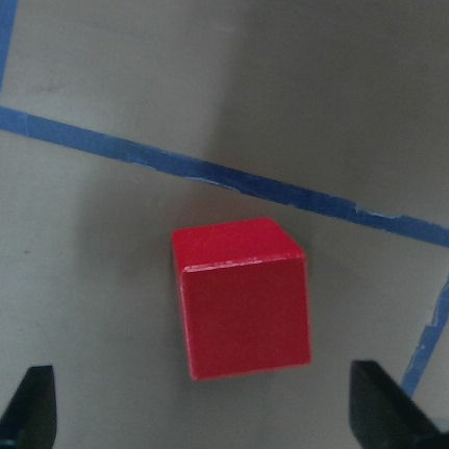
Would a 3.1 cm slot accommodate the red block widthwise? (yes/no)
No.
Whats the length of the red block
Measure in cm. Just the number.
6.3
